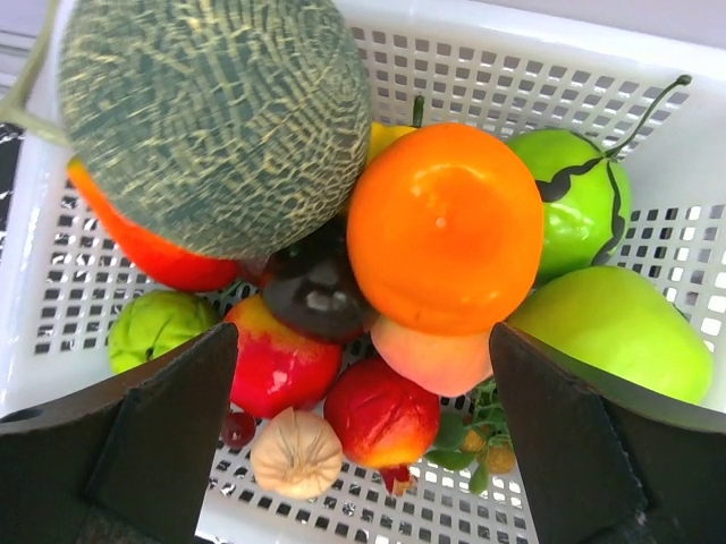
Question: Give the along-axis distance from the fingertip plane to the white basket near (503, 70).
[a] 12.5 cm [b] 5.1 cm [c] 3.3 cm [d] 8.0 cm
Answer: a

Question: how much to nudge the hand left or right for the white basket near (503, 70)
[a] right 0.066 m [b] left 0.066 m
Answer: a

